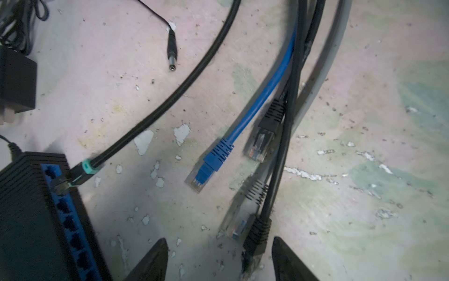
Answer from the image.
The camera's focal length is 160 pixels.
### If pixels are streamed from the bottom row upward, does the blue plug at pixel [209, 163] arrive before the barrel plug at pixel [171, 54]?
Yes.

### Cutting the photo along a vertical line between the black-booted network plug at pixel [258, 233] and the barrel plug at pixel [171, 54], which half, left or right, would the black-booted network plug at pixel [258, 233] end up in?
Right.

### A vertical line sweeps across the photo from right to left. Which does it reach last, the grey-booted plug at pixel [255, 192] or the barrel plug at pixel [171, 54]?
The barrel plug.

